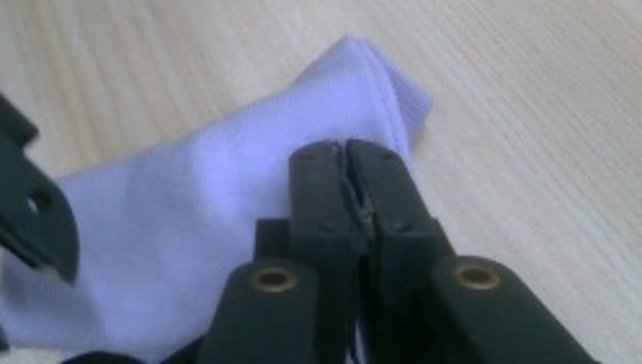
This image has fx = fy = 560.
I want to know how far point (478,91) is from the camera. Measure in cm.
14.7 cm, roughly.
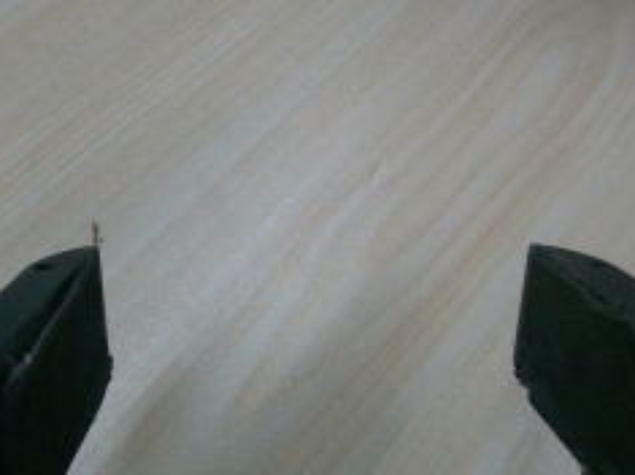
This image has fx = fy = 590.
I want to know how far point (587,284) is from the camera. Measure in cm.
8.1 cm, roughly.
